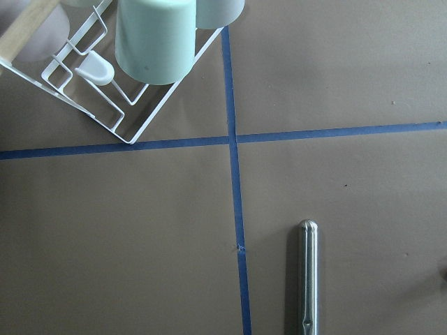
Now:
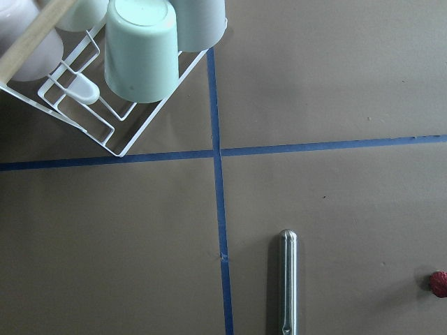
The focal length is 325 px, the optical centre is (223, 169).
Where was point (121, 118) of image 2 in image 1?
[132, 102]
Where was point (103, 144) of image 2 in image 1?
[113, 131]
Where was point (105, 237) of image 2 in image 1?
[116, 228]
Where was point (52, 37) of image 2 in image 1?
[58, 12]
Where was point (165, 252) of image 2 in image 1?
[180, 243]
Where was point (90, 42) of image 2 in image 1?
[97, 20]
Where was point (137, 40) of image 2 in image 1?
[155, 14]
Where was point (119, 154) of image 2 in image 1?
[129, 141]
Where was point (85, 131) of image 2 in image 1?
[93, 116]
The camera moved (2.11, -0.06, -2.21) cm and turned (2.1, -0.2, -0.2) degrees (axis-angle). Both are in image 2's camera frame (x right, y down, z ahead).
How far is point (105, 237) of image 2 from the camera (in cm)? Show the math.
Same point in image 1: (116, 228)
Lens distortion: small
Corrected for the turn = (116, 228) rotated by (-2.1, 0.2, 0.2) degrees = (116, 240)
Shift in x = 116 - 105 = 11 px
Pixels from centre = 116 - 223 = -107 px
Depth = (focal length × move right - pixels from centre × move ahead) / shift = (325 × 2.11 - (-107) × (-2.21)) / 11 = (685.75 - 236.47) / 11 = 449.28 / 11 = 40.8 cm
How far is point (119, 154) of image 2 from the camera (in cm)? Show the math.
Same point in image 1: (129, 141)
Lens distortion: small
Corrected for the turn = (129, 141) rotated by (-2.1, 0.2, 0.2) degrees = (131, 153)
Shift in x = 131 - 119 = 12 px
Pixels from centre = 131 - 223 = -92 px
Depth = (focal length × move right - pixels from centre × move ahead) / shift = (325 × 2.11 - (-92) × (-2.21)) / 12 = (685.75 - 203.32) / 12 = 482.43 / 12 = 40.2 cm
